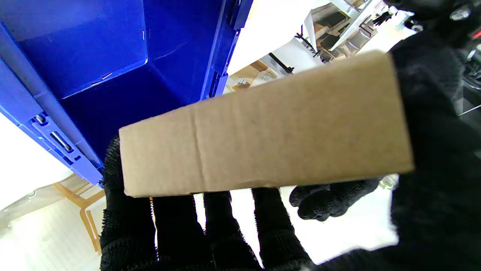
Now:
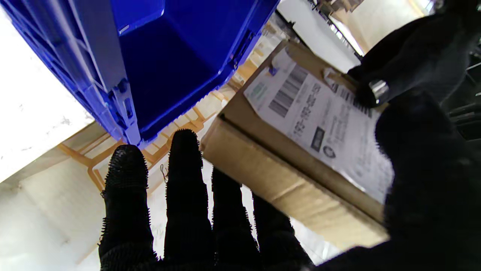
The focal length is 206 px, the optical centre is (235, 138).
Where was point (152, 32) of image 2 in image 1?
[134, 78]
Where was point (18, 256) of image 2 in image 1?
out of view
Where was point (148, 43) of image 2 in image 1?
[130, 87]
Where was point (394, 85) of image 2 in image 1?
hidden
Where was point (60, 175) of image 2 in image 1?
[51, 216]
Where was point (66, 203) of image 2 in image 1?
[52, 246]
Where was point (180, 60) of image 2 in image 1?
[158, 102]
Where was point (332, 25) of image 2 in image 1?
hidden
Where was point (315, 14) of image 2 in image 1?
[316, 60]
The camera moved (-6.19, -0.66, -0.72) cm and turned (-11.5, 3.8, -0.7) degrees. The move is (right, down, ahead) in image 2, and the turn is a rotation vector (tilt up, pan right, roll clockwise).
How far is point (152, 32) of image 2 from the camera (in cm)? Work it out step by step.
Match in image 1: (134, 78)
Lens distortion: small
With the camera's turn undone = (134, 78) rotated by (11.5, -3.8, 0.7) degrees = (108, 25)
Disparity in x = 108 - 152 = -44 px
Pixels from centre = 108 - 235 = -127 px
Depth = (focal length · move right - pixels from centre · move ahead) / disparity = (206 · (-6.19) - (-127) · (-0.72)) / (-44) = (-1275.14 - 91.44) / (-44) = -1366.58 / (-44) = 31.1 cm
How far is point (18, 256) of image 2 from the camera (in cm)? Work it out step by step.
Match in image 1: out of view, so can't triangulate
Depth ≈ 43.7 cm
